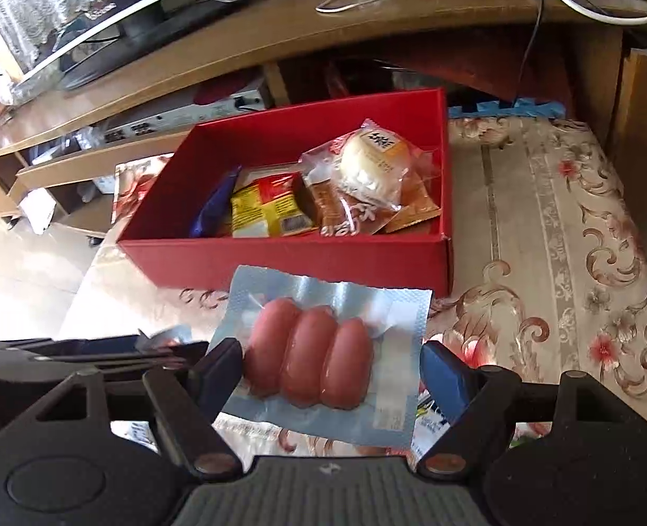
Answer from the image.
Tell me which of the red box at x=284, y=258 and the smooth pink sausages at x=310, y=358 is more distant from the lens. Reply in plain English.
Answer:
The red box lies farther out.
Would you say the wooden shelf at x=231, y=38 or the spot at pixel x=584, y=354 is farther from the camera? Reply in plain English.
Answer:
Looks like the wooden shelf at x=231, y=38.
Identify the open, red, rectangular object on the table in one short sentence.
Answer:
It is an open box with packaged snacks inside.
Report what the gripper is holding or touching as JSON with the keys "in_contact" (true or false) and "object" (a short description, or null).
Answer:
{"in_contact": true, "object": "clear sealed packet of pink sausages"}
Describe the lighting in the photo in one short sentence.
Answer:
The scene is lit well enough to see clearly, with a brighter area at the left and darker shadows under the shelf at the back.
